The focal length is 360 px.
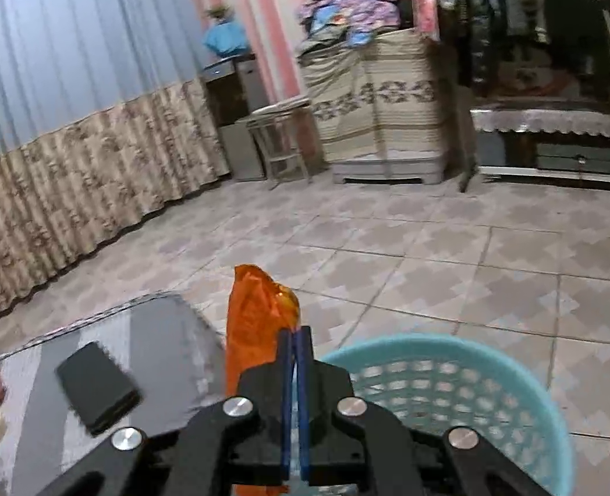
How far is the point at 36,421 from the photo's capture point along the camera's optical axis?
310 mm

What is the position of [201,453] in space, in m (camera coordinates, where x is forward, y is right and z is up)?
(0.062, -0.021, -0.042)

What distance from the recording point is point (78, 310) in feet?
5.318

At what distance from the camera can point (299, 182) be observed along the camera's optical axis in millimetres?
2541

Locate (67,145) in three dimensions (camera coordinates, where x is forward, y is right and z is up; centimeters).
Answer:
(205.9, -167.5, 72.6)

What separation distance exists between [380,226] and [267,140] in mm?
1447

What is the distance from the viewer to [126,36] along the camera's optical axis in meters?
2.201

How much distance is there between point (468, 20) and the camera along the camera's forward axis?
4.273 ft

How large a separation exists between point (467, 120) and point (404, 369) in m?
1.944

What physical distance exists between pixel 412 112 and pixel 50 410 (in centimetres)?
192.8

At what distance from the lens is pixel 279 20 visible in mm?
2357

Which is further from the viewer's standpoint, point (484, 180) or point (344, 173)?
point (344, 173)

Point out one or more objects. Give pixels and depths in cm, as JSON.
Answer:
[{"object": "black phone", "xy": [98, 388], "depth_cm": 33.5}, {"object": "orange plastic wrapper", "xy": [253, 326], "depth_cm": 13.0}, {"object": "light-blue trash basket", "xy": [547, 419], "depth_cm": 19.2}]

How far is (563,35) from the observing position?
1054 mm

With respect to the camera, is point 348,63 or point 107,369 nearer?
point 107,369

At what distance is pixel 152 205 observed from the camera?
106.19 inches

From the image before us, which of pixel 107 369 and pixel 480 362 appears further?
pixel 107 369

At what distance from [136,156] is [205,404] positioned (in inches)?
104.37
